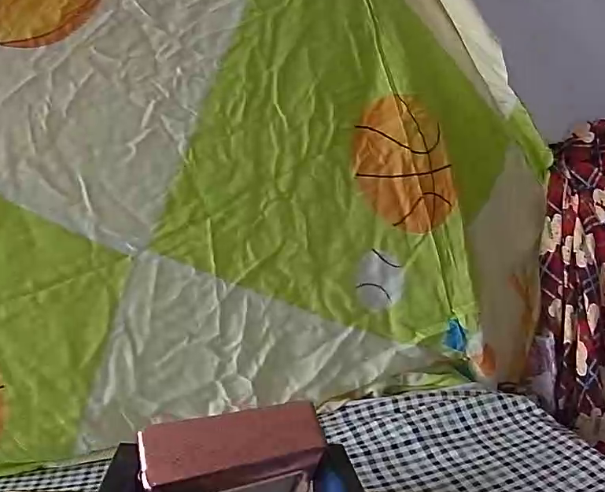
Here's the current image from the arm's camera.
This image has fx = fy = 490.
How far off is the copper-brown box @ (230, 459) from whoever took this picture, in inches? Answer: Approximately 3.8 in
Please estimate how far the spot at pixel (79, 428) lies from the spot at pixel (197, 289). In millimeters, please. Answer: Approximately 187 mm
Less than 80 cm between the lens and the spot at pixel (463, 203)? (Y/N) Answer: Y
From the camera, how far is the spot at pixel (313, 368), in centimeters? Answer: Approximately 50.9 cm
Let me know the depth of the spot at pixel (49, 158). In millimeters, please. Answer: Approximately 419 mm
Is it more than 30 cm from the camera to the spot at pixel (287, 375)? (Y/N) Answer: Y
